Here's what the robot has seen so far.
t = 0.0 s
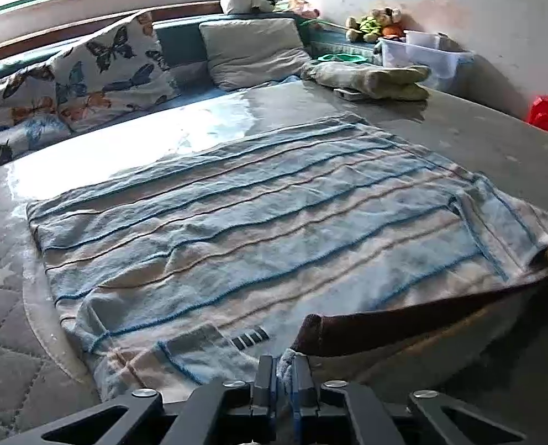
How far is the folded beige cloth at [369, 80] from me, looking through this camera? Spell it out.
six hundred twenty-three millimetres
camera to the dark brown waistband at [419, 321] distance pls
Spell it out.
one hundred eighty-two millimetres
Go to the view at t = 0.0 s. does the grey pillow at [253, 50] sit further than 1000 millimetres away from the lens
yes
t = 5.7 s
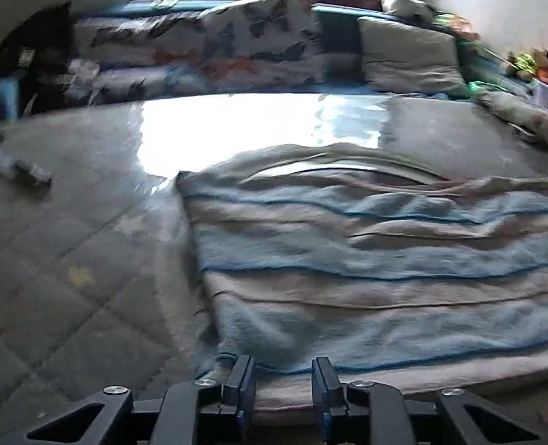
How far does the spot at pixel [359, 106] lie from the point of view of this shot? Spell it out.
five hundred fifty-three millimetres
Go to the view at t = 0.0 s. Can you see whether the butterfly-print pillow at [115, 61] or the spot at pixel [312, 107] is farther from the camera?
the butterfly-print pillow at [115, 61]
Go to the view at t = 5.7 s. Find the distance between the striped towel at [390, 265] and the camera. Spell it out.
two hundred forty-three millimetres
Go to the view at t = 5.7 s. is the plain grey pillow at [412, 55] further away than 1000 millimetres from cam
yes
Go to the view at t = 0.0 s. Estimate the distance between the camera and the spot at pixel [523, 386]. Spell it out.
one hundred eighty-three millimetres
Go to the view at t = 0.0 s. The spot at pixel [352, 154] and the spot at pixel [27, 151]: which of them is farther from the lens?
the spot at pixel [27, 151]
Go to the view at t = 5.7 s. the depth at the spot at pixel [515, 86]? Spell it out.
one thousand eight hundred two millimetres
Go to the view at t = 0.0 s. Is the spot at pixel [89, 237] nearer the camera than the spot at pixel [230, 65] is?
yes
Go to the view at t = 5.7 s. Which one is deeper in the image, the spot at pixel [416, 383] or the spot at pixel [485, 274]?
the spot at pixel [485, 274]
